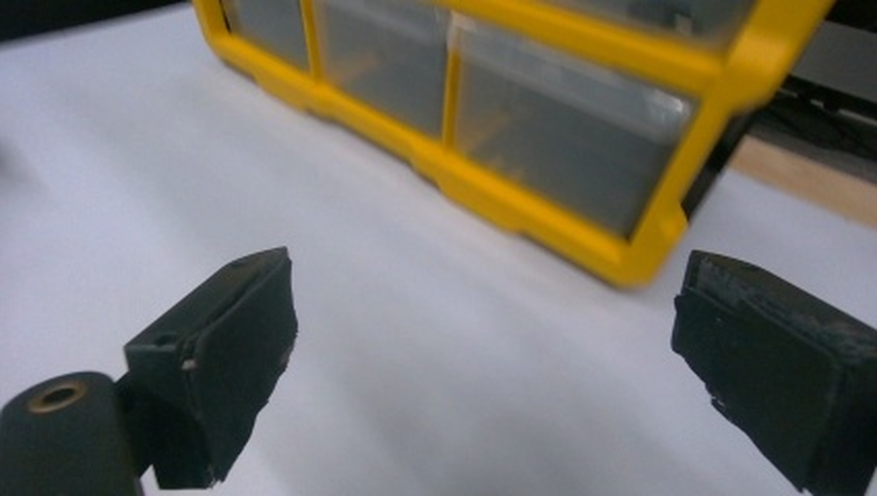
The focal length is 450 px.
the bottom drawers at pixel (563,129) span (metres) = 0.109
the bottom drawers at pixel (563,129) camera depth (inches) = 8.3
